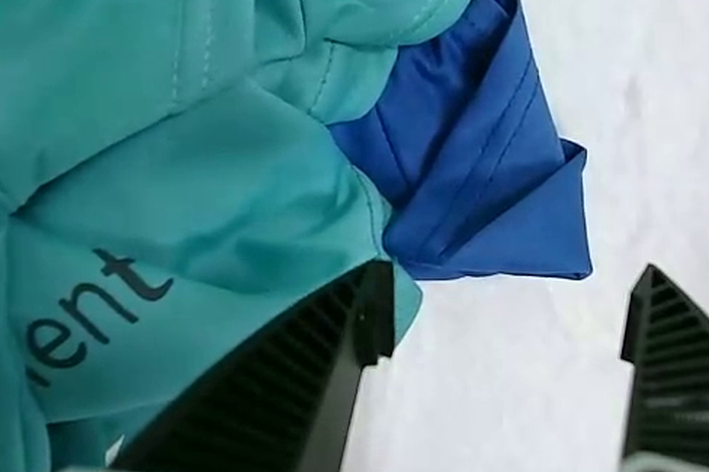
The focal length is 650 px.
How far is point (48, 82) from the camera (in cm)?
12.8
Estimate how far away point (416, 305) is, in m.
0.17
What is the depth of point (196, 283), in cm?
14.1
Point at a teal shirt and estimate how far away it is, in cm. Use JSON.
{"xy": [150, 58], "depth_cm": 13.3}
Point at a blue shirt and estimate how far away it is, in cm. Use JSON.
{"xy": [483, 167], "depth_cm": 19.2}
